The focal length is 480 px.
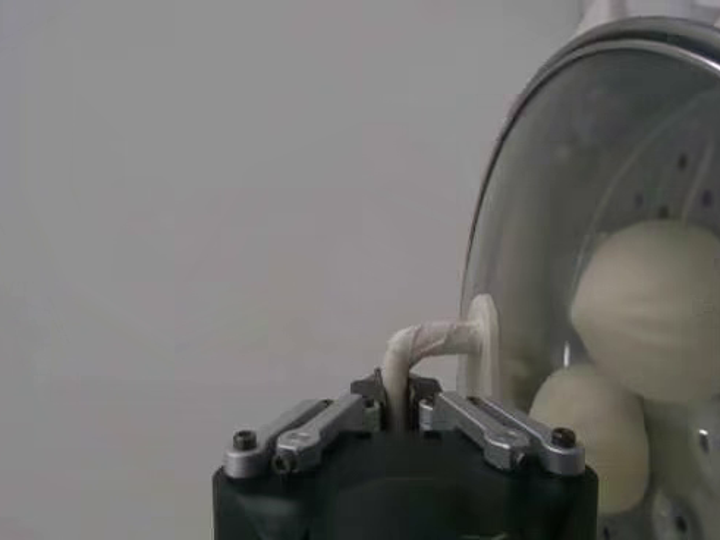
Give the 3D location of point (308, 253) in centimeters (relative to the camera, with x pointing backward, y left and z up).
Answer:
(-53.3, 5.6, 1.9)

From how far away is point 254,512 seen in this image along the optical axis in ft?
0.42

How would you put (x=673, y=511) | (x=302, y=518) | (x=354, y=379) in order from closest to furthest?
(x=302, y=518), (x=673, y=511), (x=354, y=379)

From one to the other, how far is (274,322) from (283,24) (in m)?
0.34

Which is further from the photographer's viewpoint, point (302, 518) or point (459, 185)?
point (459, 185)

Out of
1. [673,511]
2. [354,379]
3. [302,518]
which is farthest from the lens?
[354,379]

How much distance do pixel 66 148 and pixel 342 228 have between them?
0.995ft

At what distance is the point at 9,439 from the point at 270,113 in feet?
1.41

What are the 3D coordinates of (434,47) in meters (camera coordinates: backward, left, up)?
(-0.565, -0.088, 0.261)

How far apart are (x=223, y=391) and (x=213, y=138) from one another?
274 mm

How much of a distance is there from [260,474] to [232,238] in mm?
408

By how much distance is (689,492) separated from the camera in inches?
8.16

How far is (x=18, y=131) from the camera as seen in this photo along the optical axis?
0.51 metres

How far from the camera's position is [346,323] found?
52.7cm

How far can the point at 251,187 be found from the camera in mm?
534

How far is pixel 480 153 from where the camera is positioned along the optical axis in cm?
55.4

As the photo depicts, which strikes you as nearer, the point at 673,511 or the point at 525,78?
the point at 673,511

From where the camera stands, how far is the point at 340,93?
0.55 m

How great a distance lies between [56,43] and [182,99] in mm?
144

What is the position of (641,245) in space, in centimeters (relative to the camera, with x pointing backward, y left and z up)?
(-18.3, -10.8, 0.9)

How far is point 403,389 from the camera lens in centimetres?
21.3

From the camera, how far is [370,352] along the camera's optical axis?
1.725 ft
